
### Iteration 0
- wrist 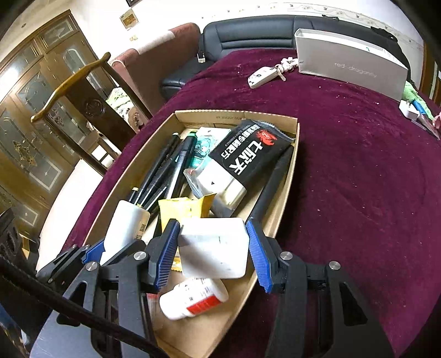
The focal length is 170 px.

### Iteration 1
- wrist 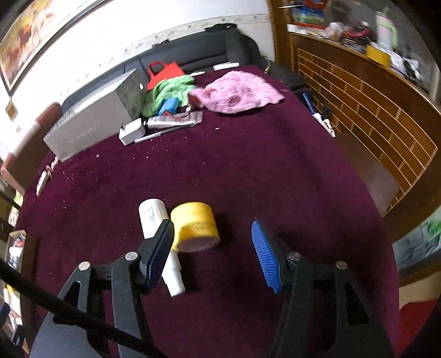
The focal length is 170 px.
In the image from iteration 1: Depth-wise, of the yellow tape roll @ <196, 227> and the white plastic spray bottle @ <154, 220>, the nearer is the yellow tape roll.
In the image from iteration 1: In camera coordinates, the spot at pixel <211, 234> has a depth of 13.2 cm.
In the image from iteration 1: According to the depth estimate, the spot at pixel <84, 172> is 28.6 cm from the camera.
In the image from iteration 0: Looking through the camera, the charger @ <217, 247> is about 11.0 cm away.
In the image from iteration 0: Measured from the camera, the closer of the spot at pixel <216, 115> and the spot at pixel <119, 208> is the spot at pixel <119, 208>.
